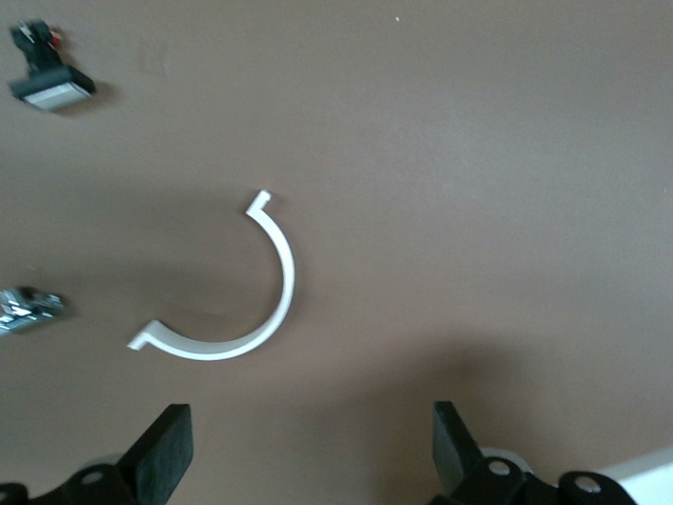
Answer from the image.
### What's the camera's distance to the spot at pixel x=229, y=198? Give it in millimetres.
379 millimetres

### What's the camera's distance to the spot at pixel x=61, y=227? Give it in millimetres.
370 millimetres

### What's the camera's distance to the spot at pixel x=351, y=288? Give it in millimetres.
407 millimetres

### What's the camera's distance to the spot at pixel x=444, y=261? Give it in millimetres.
410 millimetres

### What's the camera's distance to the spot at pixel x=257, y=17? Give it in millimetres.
350 millimetres

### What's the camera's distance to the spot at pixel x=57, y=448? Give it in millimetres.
414 millimetres

